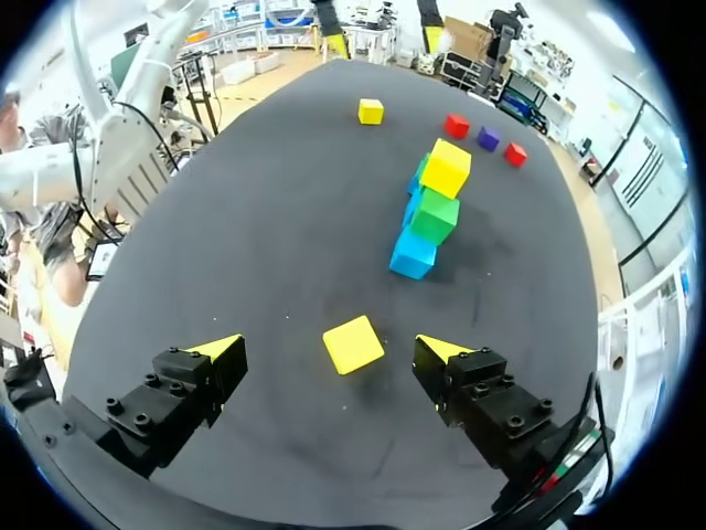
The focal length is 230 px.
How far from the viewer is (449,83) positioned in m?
2.487

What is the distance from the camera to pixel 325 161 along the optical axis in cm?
25.7

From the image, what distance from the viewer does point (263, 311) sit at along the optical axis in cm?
17.4

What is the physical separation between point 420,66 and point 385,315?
13.160 ft

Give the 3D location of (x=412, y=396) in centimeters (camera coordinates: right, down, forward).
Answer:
(5.7, 10.8, 15.0)

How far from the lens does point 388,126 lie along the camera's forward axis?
12.15 inches

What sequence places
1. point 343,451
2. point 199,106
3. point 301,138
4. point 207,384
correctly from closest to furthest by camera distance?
point 207,384, point 343,451, point 301,138, point 199,106

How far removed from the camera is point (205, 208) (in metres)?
0.218

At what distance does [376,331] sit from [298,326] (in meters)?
0.060

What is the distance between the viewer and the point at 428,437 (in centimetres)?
13.3

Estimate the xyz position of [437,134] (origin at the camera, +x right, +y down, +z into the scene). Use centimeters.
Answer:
(16.1, -19.9, 31.5)

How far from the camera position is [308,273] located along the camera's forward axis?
0.630 ft

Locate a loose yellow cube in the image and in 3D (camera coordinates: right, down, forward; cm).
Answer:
(353,345), at (1.0, 5.5, 13.9)

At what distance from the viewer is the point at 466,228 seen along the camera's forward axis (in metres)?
0.228

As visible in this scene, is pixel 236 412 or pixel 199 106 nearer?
pixel 236 412

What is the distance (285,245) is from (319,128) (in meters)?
0.194

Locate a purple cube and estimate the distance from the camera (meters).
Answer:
(488,138), 0.302 meters

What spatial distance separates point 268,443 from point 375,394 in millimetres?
90

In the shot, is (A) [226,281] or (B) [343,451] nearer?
(B) [343,451]
